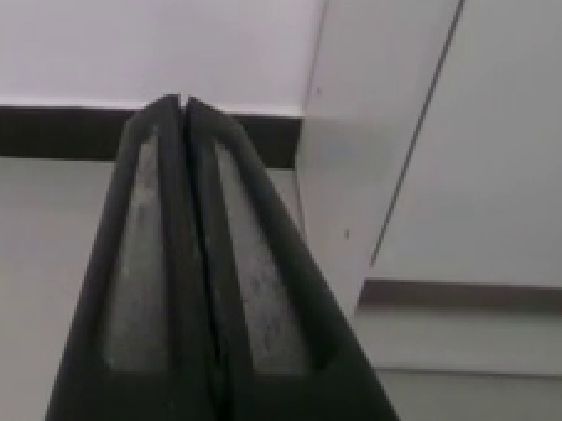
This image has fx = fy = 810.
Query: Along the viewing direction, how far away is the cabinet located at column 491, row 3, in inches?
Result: Its depth is about 15.8 inches.
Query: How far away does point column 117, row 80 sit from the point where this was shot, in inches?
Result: Approximately 26.6 inches.
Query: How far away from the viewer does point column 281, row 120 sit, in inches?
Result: Estimated at 28.6 inches.
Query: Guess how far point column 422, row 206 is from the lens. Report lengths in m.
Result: Looks like 0.507 meters.
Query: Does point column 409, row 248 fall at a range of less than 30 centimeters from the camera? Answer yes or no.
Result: No.
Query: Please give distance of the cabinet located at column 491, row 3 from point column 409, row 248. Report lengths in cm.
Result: ~18.0 centimeters
